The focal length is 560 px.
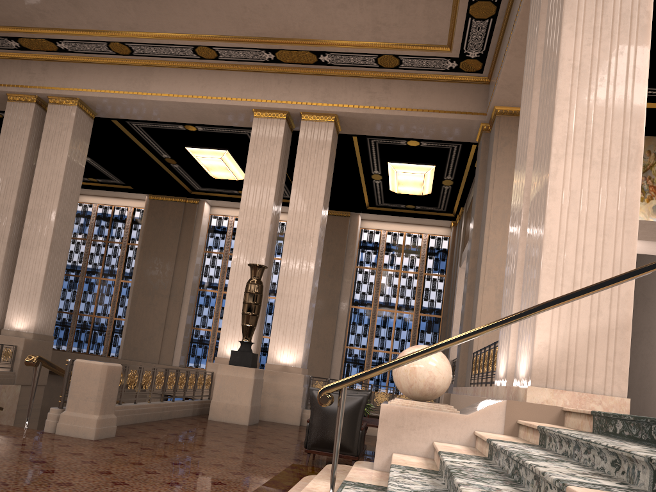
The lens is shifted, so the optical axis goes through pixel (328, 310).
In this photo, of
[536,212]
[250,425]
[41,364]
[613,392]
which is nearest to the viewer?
[613,392]

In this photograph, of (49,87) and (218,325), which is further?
(218,325)

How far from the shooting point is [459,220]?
1712 cm

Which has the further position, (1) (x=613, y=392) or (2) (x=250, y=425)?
(2) (x=250, y=425)

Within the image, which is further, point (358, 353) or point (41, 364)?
point (358, 353)

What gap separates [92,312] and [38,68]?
9.16m

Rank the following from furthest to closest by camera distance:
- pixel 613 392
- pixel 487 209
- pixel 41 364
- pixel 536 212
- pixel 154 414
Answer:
pixel 487 209 → pixel 154 414 → pixel 41 364 → pixel 536 212 → pixel 613 392

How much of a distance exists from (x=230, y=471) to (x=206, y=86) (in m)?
9.42

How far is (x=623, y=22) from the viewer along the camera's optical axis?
4.61 metres

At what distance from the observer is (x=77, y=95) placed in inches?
488

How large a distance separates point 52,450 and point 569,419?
4335mm

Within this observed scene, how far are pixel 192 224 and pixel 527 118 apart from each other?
14777mm

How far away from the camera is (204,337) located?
1908 cm

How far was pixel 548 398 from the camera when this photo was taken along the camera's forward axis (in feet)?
14.0

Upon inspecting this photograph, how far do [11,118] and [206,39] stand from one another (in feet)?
16.6

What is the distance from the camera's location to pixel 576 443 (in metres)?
2.85

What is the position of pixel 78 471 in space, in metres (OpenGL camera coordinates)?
(-1.92, -1.24, -4.35)

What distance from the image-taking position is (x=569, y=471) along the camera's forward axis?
2298 millimetres

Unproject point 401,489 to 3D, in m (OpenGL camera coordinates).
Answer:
(0.37, -0.90, -2.84)

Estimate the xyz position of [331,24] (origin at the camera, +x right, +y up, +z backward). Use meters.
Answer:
(0.06, 5.22, -10.29)

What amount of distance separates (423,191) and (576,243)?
37.2 feet

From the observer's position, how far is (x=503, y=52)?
9.36 metres

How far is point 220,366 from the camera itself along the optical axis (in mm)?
9655
